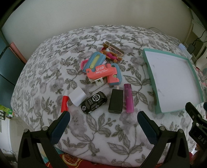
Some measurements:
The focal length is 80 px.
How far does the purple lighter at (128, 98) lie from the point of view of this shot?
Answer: Close to 198 mm.
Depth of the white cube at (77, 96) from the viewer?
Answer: I'd say 198 mm.
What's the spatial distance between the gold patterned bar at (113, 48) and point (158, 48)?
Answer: About 231 mm, straight-line.
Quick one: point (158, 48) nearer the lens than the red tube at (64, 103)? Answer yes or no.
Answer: no
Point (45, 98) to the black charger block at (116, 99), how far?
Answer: Close to 260 mm.
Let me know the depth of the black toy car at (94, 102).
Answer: That's 188 mm.
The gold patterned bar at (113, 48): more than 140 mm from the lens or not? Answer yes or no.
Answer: yes
